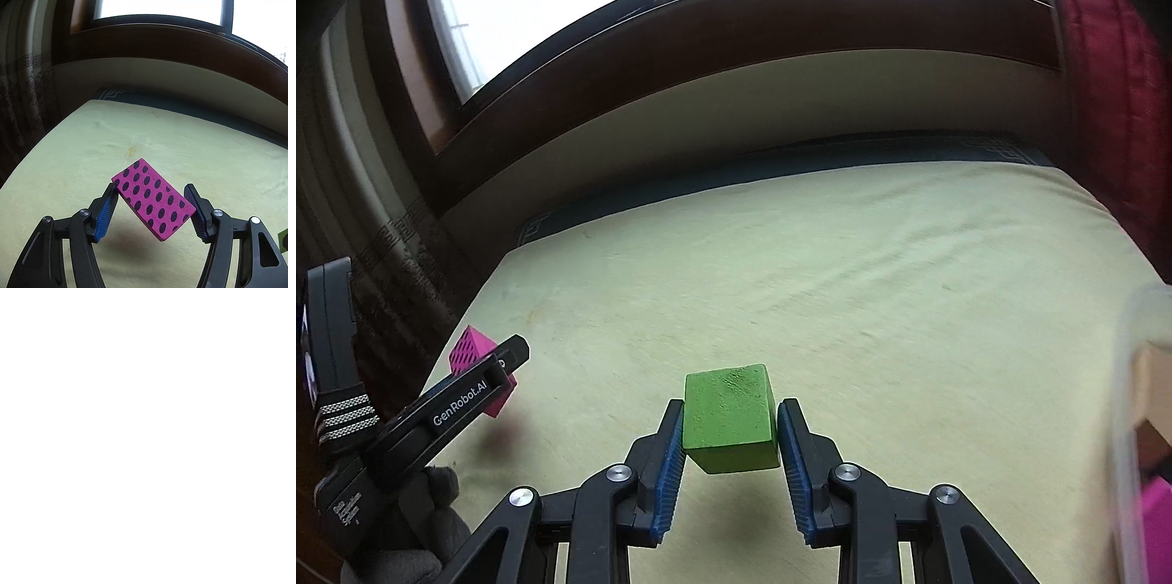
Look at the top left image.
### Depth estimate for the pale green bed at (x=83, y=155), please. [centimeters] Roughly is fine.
19

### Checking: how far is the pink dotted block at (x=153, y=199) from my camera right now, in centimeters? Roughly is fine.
8

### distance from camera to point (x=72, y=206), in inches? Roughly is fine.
5

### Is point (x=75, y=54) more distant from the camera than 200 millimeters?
yep

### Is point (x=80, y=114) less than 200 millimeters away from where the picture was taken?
nope

